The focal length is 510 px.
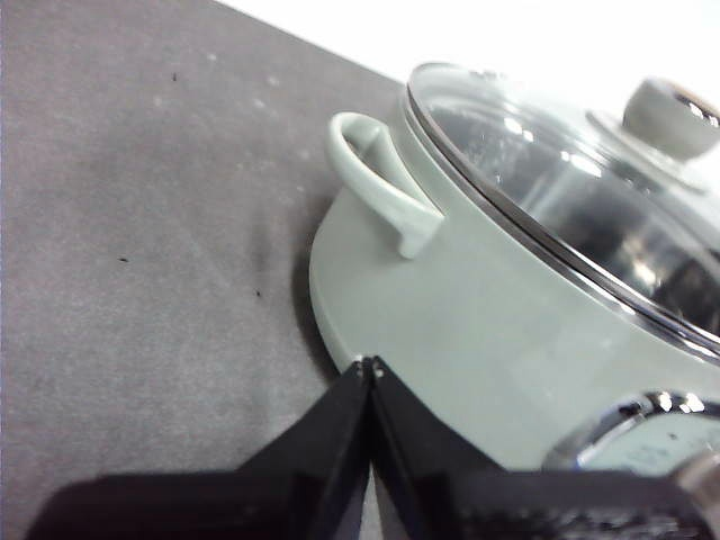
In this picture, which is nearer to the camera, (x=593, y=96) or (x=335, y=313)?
(x=335, y=313)

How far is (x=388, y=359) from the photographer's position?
0.748 ft

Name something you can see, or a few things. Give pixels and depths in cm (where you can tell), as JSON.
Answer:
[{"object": "pot", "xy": [506, 326], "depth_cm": 19.2}, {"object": "lid", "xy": [574, 169]}]

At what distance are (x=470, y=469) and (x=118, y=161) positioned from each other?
1.068ft

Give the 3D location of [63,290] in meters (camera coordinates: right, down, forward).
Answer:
(-0.144, 0.010, 0.243)

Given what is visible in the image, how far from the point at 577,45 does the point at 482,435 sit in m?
0.730

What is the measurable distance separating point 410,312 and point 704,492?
0.134 m

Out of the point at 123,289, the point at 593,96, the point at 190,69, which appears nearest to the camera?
the point at 123,289

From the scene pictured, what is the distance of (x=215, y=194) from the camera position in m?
0.353

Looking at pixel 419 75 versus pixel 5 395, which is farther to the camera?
pixel 419 75

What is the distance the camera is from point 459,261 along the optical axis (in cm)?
19.7

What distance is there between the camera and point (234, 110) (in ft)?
1.489

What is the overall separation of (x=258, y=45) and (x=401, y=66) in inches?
9.29

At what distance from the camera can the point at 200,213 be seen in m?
0.331

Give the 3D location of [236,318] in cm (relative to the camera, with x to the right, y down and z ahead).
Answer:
(-7.2, 2.6, 28.0)

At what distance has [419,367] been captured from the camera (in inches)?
8.57

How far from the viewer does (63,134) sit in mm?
326

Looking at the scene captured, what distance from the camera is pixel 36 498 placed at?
0.585ft
